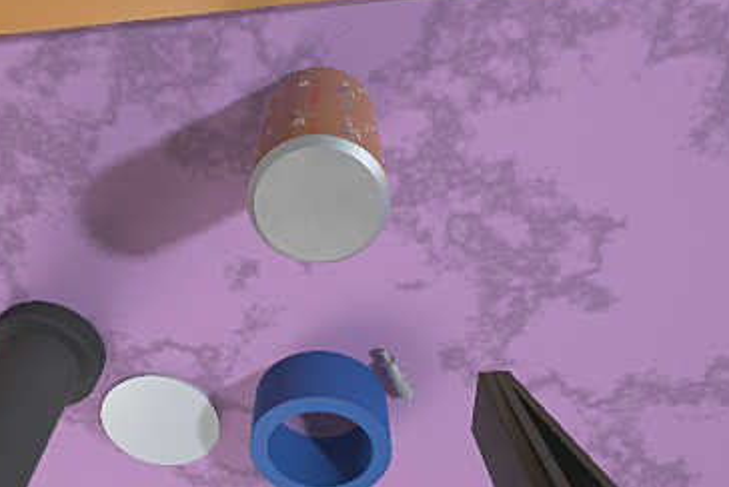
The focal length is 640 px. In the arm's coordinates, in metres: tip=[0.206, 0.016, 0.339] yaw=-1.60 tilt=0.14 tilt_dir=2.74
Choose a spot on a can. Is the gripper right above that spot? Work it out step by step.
Can: pixel (319, 169)
Spot straight below the gripper: (297, 30)
Error right in the picture: about 0.016 m
Error up in the picture: about -0.035 m
Picture right, in the arm's axes = (cos(yaw), sin(yaw)) = (cos(-1.60), sin(-1.60)) = (-0.029, -1.000)
Picture up, in the arm's axes = (-sin(yaw), cos(yaw)) = (1.000, -0.029)
Move = error right * picture right + error up * picture up = 0.016 * (-0.029, -1.000) + (-0.035) * (1.000, -0.029) = (-0.035, -0.015) m
Goal = tip + move = (0.206, 0.016) + (-0.035, -0.015) = (0.171, 0.001) m
Length of the move = sqrt((-0.035)^2 + (-0.015)^2) = 0.038 m
Lined up (within 0.02 m)? 0.038 >= 0.02, so no
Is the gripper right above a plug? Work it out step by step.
Plug: pixel (397, 375)
Spot straight below the gripper: (297, 30)
Error right in the picture: about 0.081 m
Error up in the picture: about -0.247 m
Picture right, in the arm's axes = (cos(yaw), sin(yaw)) = (cos(-1.60), sin(-1.60)) = (-0.029, -1.000)
Picture up, in the arm's axes = (-sin(yaw), cos(yaw)) = (1.000, -0.029)
Move = error right * picture right + error up * picture up = 0.081 * (-0.029, -1.000) + (-0.247) * (1.000, -0.029) = (-0.249, -0.074) m
Goal = tip + move = (0.206, 0.016) + (-0.249, -0.074) = (-0.043, -0.058) m
Length of the move = sqrt((-0.249)^2 + (-0.074)^2) = 0.260 m
Lined up (within 0.02 m)? 0.260 >= 0.02, so no
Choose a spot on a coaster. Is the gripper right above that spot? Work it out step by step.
Coaster: pixel (161, 419)
Spot straight below the gripper: (297, 30)
Error right in the picture: about -0.102 m
Error up in the picture: about -0.313 m
Picture right, in the arm's axes = (cos(yaw), sin(yaw)) = (cos(-1.60), sin(-1.60)) = (-0.029, -1.000)
Picture up, in the arm's axes = (-sin(yaw), cos(yaw)) = (1.000, -0.029)
Move = error right * picture right + error up * picture up = -0.102 * (-0.029, -1.000) + (-0.313) * (1.000, -0.029) = (-0.310, 0.111) m
Goal = tip + move = (0.206, 0.016) + (-0.310, 0.111) = (-0.104, 0.127) m
Length of the move = sqrt((-0.310)^2 + 0.111^2) = 0.329 m
Lined up (within 0.02 m)? 0.329 >= 0.02, so no
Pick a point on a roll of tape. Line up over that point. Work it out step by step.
Roll of tape: pixel (321, 455)
Spot straight below the gripper: (297, 30)
Error right in the picture: about 0.029 m
Error up in the picture: about -0.325 m
Picture right, in the arm's axes = (cos(yaw), sin(yaw)) = (cos(-1.60), sin(-1.60)) = (-0.029, -1.000)
Picture up, in the arm's axes = (-sin(yaw), cos(yaw)) = (1.000, -0.029)
Move = error right * picture right + error up * picture up = 0.029 * (-0.029, -1.000) + (-0.325) * (1.000, -0.029) = (-0.326, -0.020) m
Goal = tip + move = (0.206, 0.016) + (-0.326, -0.020) = (-0.120, -0.004) m
Length of the move = sqrt((-0.326)^2 + (-0.020)^2) = 0.327 m
Lined up already (within 0.02 m)? 0.327 >= 0.02, so no
